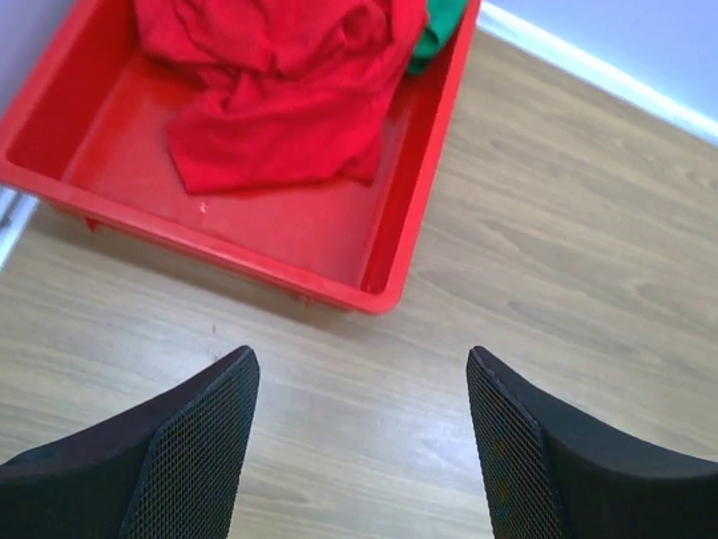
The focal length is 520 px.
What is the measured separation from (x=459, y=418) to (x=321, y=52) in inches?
12.74

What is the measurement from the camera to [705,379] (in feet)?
1.724

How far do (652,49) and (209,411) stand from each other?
0.677 m

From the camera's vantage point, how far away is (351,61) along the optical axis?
1.431 ft

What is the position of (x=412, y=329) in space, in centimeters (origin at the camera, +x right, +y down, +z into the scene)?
(4.8, 5.4, 46.2)

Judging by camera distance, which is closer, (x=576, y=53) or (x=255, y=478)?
(x=255, y=478)

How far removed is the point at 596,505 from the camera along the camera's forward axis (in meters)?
0.060

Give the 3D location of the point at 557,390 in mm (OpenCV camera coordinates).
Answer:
(188, 115, 479)

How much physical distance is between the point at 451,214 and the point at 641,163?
0.868 feet

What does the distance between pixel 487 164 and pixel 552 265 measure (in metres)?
0.123

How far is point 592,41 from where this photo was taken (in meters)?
0.613

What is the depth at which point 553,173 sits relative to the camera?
0.556 m

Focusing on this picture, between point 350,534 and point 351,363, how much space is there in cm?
13.4

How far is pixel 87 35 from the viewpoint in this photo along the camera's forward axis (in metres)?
0.398

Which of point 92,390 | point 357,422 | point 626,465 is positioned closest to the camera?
point 626,465

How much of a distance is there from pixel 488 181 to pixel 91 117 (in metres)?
0.365

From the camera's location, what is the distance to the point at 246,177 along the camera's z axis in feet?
1.453

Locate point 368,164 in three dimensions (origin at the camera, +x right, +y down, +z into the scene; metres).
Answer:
(0.010, -0.095, 0.477)

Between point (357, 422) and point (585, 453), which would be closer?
point (585, 453)

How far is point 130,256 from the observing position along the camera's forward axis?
0.422 metres

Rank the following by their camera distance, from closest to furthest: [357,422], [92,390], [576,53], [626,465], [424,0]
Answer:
[626,465] < [92,390] < [357,422] < [424,0] < [576,53]

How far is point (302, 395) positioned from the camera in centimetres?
42.1

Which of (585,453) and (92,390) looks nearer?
(585,453)
